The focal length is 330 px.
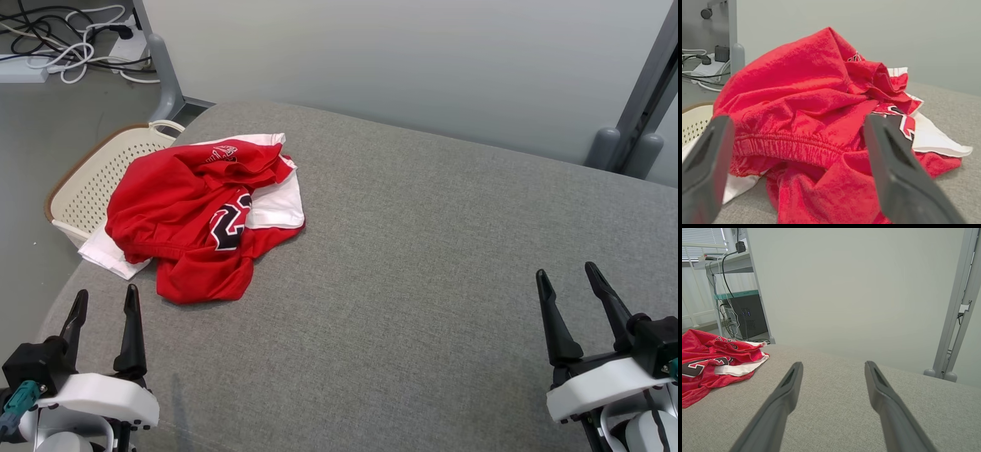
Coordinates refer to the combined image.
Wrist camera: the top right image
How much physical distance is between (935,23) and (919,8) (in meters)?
0.049

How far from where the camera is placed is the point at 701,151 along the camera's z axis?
8.8cm

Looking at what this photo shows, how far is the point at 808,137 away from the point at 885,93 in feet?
0.475

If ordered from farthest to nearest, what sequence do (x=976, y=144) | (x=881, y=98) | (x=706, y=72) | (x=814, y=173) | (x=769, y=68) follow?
(x=706, y=72) → (x=976, y=144) → (x=881, y=98) → (x=769, y=68) → (x=814, y=173)

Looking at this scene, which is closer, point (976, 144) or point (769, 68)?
point (769, 68)

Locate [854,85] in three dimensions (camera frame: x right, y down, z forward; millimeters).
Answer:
(23, -26, 323)

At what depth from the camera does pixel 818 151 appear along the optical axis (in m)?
0.235

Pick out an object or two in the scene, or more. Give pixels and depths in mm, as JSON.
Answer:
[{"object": "garment", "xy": [813, 147], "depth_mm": 235}]

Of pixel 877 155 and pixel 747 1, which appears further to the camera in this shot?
pixel 747 1

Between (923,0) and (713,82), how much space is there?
0.874m

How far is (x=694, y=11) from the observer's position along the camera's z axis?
2.034 meters

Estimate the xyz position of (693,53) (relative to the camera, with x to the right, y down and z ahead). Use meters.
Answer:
(-0.631, -0.270, 1.478)

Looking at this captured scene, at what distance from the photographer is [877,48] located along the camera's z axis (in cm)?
82.5

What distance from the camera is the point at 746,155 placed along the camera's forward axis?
24.8cm

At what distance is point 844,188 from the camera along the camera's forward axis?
0.223 metres

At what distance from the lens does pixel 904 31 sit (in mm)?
784

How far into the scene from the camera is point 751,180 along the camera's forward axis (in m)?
0.286
